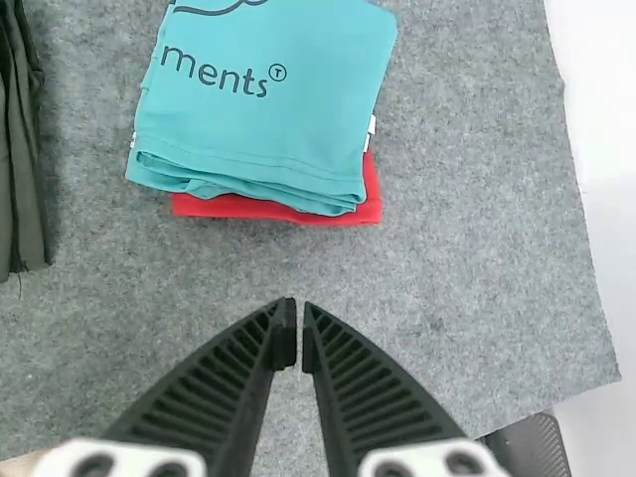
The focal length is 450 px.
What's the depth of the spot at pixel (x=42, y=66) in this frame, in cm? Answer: ~27cm
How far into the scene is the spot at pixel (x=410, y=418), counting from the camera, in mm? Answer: ~87mm
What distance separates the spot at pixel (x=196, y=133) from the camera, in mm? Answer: ~264mm
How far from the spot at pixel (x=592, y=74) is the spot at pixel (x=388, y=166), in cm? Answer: ~25cm
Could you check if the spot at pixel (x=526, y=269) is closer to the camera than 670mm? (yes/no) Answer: yes
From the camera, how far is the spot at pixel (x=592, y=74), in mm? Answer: ~439mm
